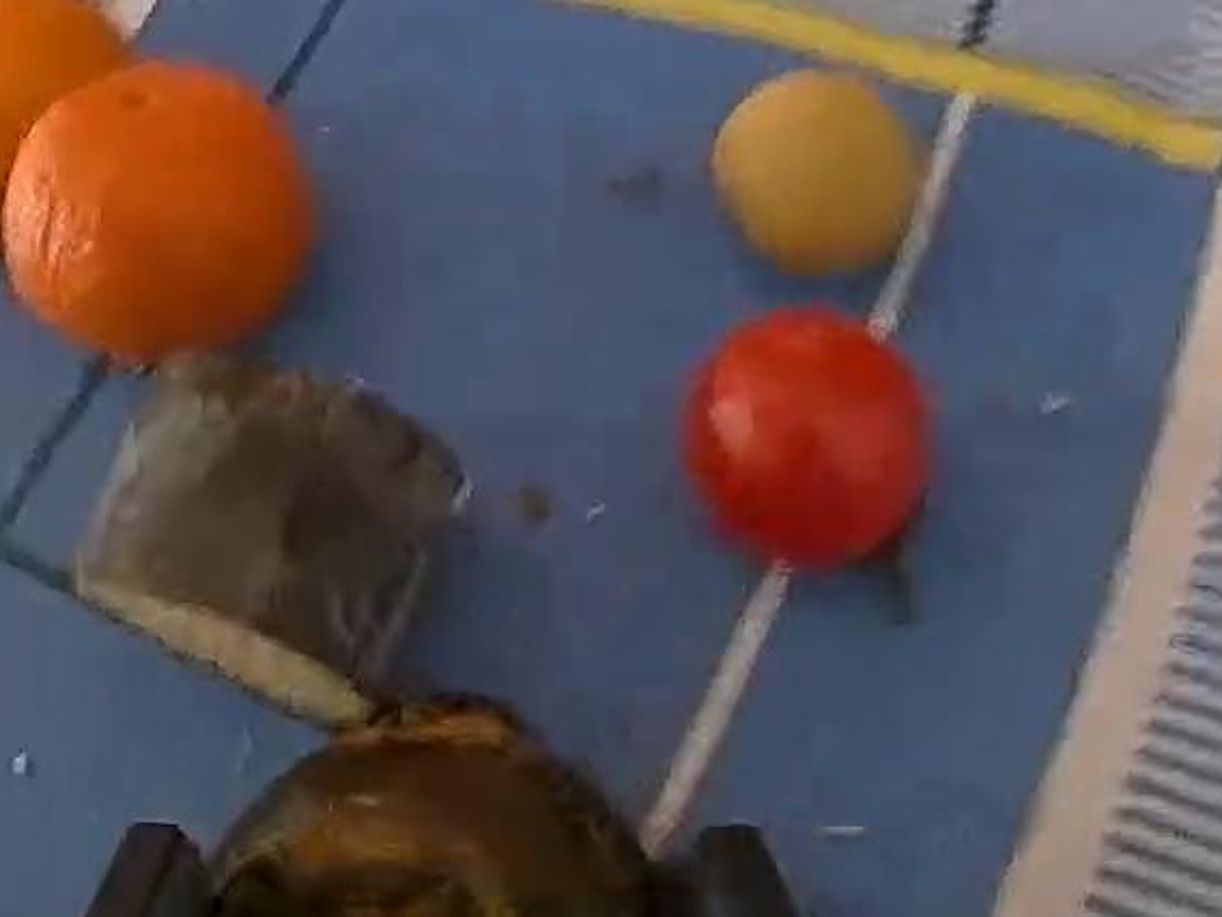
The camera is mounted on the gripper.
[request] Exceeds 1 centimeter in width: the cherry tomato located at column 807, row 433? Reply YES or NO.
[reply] YES
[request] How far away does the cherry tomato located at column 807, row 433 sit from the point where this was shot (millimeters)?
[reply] Around 127 millimeters.
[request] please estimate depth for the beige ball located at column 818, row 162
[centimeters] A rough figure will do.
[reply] Around 14 centimeters.
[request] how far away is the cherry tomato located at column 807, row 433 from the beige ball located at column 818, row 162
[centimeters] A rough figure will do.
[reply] Best guess: 4 centimeters.
